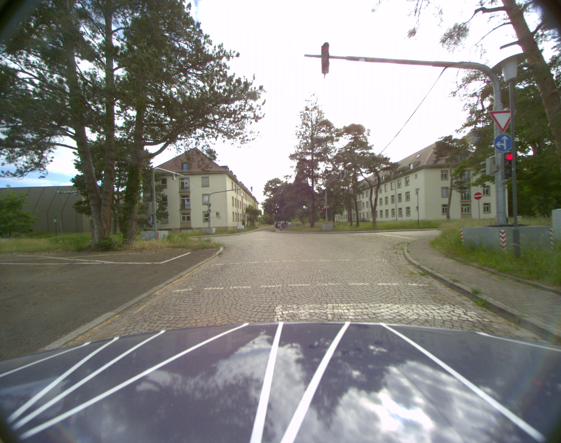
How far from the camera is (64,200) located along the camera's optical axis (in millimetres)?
39071

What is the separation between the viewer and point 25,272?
7147mm

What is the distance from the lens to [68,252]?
11.2m

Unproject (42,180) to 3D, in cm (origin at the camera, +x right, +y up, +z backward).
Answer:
(-1618, 295, -1331)

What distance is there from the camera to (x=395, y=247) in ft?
38.4

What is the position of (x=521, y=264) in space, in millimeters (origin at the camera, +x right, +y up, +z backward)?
(5910, -1004, -4861)

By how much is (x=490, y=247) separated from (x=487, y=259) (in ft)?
2.33

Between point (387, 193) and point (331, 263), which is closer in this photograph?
point (331, 263)

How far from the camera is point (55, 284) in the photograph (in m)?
5.68

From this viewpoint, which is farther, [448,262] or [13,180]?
[13,180]

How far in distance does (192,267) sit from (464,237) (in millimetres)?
10255

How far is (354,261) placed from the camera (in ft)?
25.6

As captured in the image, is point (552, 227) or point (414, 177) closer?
point (552, 227)

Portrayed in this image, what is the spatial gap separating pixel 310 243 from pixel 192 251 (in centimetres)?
786

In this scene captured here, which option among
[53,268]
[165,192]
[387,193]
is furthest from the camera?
[387,193]

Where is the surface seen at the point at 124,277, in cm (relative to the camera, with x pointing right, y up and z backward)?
(-515, -175, -646)

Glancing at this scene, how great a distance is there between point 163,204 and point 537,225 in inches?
1746

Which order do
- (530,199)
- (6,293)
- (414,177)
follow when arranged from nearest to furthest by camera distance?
(6,293), (530,199), (414,177)

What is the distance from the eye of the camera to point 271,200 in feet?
151

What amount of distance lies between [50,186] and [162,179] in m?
21.6

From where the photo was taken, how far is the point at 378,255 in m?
9.21

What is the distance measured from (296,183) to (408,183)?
97.5ft

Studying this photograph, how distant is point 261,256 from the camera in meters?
9.74
